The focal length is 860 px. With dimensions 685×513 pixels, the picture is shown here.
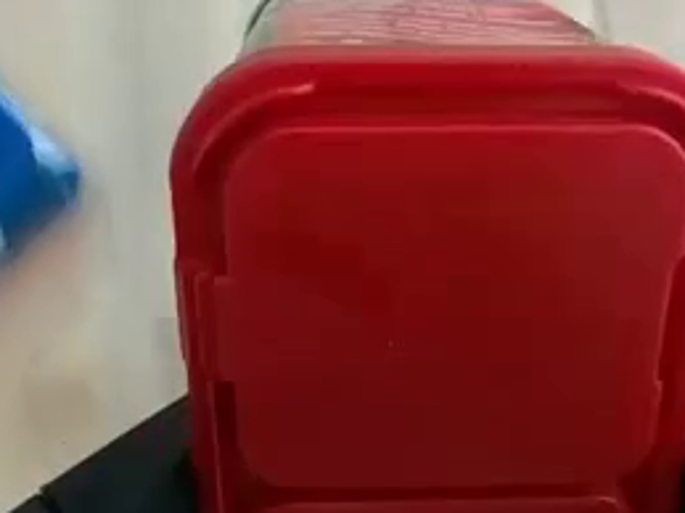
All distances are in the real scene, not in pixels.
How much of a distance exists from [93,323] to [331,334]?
14.0cm

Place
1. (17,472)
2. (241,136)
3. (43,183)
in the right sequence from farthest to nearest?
(17,472) → (43,183) → (241,136)

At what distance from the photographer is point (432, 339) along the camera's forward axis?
0.234 feet

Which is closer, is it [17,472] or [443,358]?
[443,358]

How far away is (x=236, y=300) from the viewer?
69 mm

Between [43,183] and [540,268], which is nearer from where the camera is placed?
[540,268]

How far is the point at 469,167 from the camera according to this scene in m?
0.066

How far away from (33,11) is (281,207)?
163 millimetres

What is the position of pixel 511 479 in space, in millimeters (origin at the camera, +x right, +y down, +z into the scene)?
(15, 20, 77)

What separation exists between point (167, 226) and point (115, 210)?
0.50 inches

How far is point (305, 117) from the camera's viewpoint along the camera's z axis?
0.212ft

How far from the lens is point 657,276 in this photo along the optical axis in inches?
2.77

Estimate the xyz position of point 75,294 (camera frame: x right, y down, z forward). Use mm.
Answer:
(-61, 9, 199)

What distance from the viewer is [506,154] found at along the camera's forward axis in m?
0.066

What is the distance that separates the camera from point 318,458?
0.075 metres

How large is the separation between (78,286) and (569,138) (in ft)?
0.511

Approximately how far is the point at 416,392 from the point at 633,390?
1.9 centimetres

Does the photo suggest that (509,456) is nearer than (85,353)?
Yes

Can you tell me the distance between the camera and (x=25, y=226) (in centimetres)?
18.1

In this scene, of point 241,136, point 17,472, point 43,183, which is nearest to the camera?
point 241,136

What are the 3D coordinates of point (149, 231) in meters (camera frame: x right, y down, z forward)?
(-0.045, -0.006, 0.202)

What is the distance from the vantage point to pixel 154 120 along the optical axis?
0.204 meters
